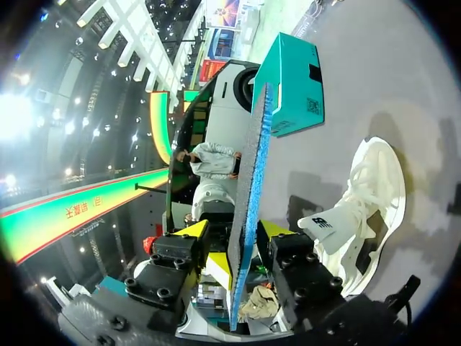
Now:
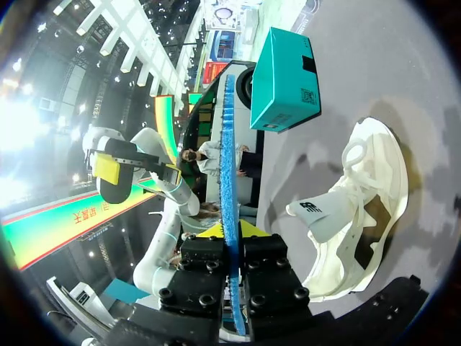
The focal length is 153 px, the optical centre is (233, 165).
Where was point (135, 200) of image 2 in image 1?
[127, 196]
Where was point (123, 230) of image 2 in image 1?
[114, 226]
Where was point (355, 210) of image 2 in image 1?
[359, 224]
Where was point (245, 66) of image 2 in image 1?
[244, 66]
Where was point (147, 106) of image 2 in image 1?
[142, 101]
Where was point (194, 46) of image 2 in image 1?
[193, 43]
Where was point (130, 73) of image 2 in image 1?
[127, 67]
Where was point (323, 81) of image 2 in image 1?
[329, 91]
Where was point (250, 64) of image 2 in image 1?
[248, 64]
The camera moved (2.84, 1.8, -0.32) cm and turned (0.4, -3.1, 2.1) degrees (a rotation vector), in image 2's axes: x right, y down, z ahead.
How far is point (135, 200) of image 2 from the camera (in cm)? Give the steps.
Match in image 1: (127, 196)
Lens distortion: too large to triangulate
Depth by eye ≈ 541.8 cm
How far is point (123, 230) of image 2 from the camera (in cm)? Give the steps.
Match in image 1: (114, 226)
Lens distortion: too large to triangulate
Depth by eye ≈ 458.0 cm
